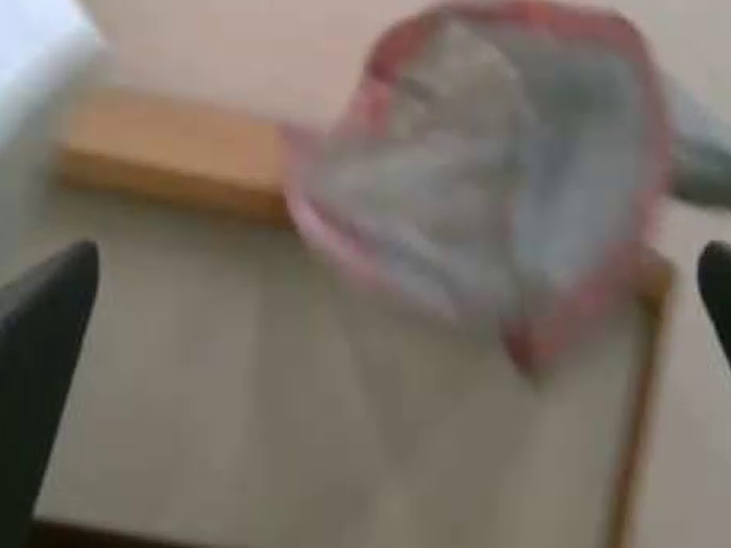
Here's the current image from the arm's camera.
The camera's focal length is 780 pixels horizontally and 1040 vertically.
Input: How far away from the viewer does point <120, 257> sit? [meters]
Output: 0.402m.
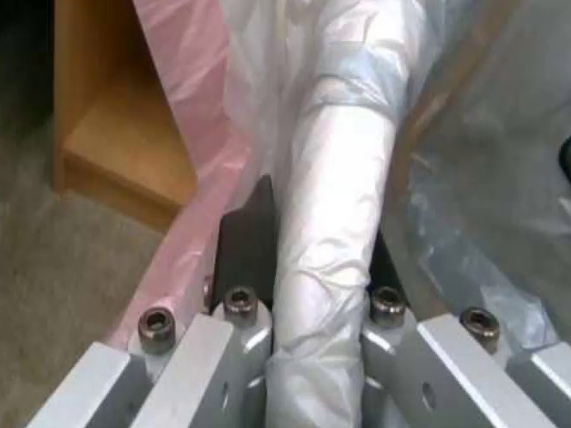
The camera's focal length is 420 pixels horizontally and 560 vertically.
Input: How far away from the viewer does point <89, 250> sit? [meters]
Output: 0.532m.
